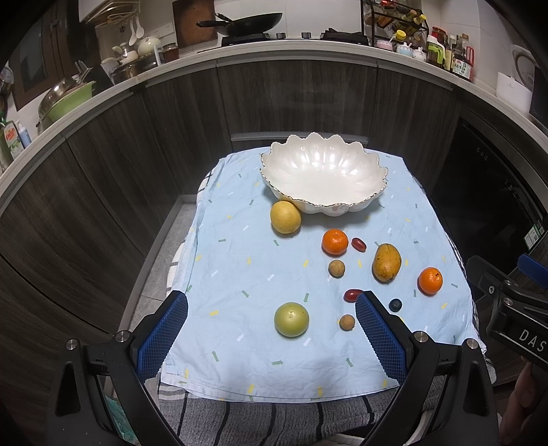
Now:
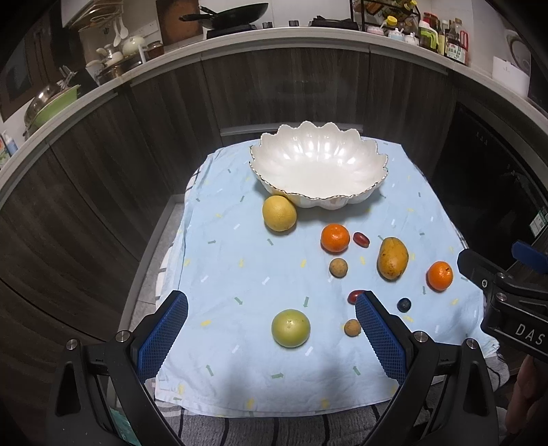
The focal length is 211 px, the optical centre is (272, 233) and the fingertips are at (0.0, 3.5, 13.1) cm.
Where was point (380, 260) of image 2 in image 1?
[374, 264]
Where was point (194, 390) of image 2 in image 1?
[199, 374]
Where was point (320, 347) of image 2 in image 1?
[318, 339]
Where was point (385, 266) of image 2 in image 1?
[379, 269]
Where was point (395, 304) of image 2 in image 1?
[388, 304]
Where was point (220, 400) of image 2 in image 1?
[223, 384]
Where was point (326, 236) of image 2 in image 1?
[327, 239]
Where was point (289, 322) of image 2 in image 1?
[290, 313]
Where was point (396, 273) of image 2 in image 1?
[389, 276]
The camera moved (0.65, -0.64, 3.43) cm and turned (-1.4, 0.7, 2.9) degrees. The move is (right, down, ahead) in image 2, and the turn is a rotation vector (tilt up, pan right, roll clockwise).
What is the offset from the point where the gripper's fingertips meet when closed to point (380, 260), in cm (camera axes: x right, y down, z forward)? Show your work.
Match in image 1: (374, 264)
Lens distortion: too large to triangulate
Estimated depth ≈ 28.6 cm
Right of the camera ≈ 16.2 cm
Down from the camera ≈ 4.0 cm
From the fingertips = (right, down, depth) - fingertips = (16.2, 4.0, 28.6) - (0.0, 3.5, 13.1) = (16.2, 0.5, 15.5) cm
Between the fingers? no
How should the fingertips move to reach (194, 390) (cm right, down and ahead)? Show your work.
Match in image 1: (199, 374)
Lens distortion: too large to triangulate
Estimated depth ≈ 20.8 cm
Right of the camera ≈ -10.2 cm
Down from the camera ≈ 20.6 cm
From the fingertips = (right, down, depth) - fingertips = (-10.2, 20.6, 20.8) - (0.0, 3.5, 13.1) = (-10.2, 17.1, 7.7) cm
Between the fingers? no
